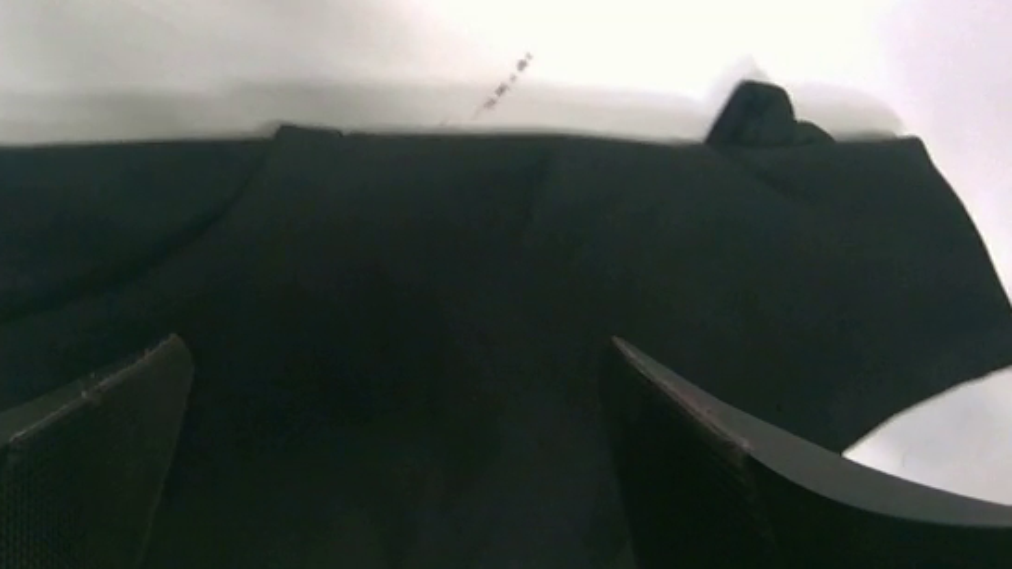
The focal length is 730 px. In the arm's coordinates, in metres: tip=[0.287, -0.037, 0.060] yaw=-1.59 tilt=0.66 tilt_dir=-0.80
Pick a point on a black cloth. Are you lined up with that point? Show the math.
Black cloth: at (395, 306)
Going straight down, the gripper lands at: (312, 268)
Gap right in the image ~ 0.023 m
Gap up in the image ~ -0.017 m
Image right, in the arm's axes = (cos(yaw), sin(yaw)) = (cos(-1.59), sin(-1.59)) = (-0.019, -1.000)
Image up, in the arm's axes = (-sin(yaw), cos(yaw)) = (1.000, -0.019)
Move = gap right * image right + gap up * image up = 0.023 * (-0.019, -1.000) + (-0.017) * (1.000, -0.019) = (-0.017, -0.023) m
Goal = tip + move = (0.287, -0.037) + (-0.017, -0.023) = (0.270, -0.060) m
Distance to move = sqrt((-0.017)**2 + (-0.023)**2) = 0.029 m
Lined up (within 0.02 m)? 0.029 >= 0.02, so no
